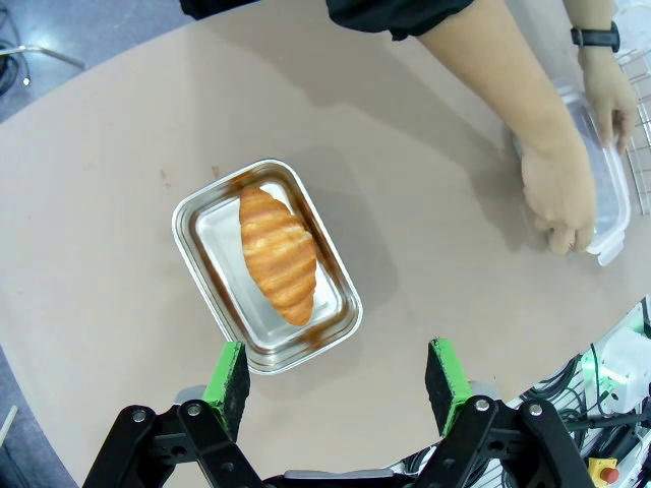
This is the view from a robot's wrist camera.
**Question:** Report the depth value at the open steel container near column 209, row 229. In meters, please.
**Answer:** It's about 0.371 meters away.

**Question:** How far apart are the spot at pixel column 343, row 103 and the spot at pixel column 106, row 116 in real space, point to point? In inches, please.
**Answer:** It comes to 10.7 inches.

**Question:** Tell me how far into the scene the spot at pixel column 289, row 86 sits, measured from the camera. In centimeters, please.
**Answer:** The camera is 37.6 centimeters from the spot at pixel column 289, row 86.

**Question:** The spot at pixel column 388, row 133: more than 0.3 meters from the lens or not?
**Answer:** Yes

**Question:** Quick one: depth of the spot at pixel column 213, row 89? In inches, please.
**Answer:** 14.4 inches.

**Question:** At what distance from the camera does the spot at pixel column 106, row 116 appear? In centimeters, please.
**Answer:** Its depth is about 35.0 centimeters.

